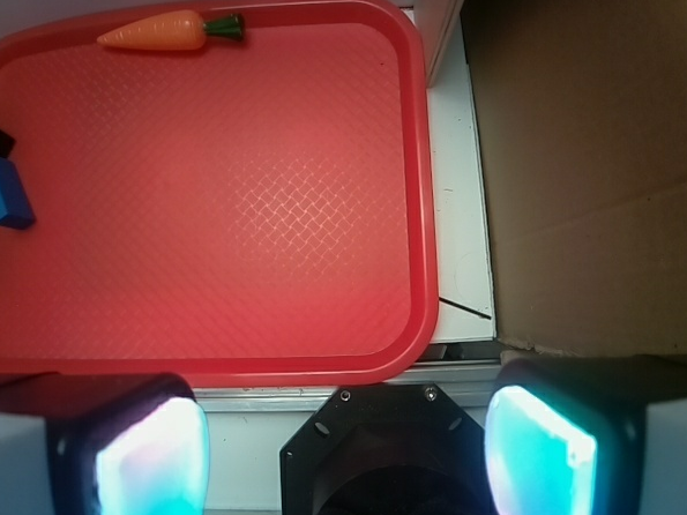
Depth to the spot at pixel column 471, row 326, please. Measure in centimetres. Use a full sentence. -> Along the camera's viewing axis, the spot at pixel column 471, row 326 is 28.4 cm out.
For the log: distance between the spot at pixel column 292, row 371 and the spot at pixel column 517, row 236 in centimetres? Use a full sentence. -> The direct distance between the spot at pixel column 292, row 371 and the spot at pixel column 517, row 236 works out to 17.8 cm.
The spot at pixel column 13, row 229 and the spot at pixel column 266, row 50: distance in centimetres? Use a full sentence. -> As the crow flies, the spot at pixel column 13, row 229 to the spot at pixel column 266, row 50 is 25.5 cm.
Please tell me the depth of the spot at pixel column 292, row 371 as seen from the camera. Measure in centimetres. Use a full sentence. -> The range from the camera to the spot at pixel column 292, row 371 is 27.1 cm.
